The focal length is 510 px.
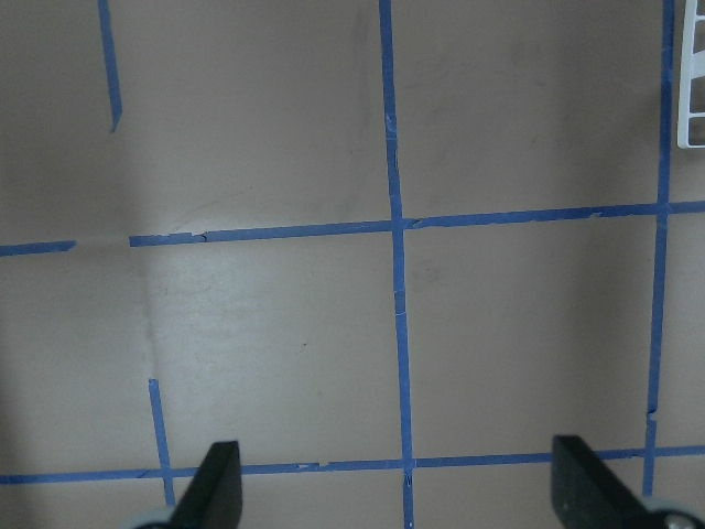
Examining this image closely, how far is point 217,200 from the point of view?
471 mm

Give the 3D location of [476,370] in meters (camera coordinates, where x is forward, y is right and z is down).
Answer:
(0.493, 0.117, 0.102)

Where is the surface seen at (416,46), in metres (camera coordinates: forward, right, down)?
(0.440, 0.053, -0.187)

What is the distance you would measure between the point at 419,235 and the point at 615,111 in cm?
20.0

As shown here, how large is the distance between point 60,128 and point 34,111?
27mm

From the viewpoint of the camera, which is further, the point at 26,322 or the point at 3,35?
the point at 26,322

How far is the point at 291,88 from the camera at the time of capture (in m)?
0.450

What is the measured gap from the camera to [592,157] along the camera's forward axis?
1.484 feet

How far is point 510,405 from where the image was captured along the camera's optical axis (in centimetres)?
49.8

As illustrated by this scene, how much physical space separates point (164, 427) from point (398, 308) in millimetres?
264

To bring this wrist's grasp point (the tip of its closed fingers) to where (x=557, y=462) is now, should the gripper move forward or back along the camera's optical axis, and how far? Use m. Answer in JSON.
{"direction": "back", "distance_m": 0.020}

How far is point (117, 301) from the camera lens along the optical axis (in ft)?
1.613

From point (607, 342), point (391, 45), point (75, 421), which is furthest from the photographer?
point (75, 421)

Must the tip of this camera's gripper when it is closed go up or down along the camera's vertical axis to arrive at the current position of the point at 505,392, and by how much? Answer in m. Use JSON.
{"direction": "down", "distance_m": 0.066}

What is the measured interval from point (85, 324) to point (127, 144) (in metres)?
0.179

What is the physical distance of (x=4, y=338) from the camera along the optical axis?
1.650ft

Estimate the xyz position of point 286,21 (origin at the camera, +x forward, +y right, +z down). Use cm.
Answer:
(44.0, -5.8, -20.9)

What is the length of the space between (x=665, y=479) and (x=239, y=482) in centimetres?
51.9

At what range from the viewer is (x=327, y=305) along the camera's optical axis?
48.6 cm

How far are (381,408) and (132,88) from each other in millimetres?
375

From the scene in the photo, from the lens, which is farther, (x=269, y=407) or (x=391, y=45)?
(x=269, y=407)

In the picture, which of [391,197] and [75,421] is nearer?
[391,197]

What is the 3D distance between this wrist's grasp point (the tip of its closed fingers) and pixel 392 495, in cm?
40.2

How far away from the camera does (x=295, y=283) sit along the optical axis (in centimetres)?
48.3

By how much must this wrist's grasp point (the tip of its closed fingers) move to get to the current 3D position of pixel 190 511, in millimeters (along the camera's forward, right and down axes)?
(-50, -47, -4)

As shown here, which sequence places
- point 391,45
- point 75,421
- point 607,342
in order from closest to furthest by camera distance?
point 391,45
point 607,342
point 75,421

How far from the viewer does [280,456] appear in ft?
1.694
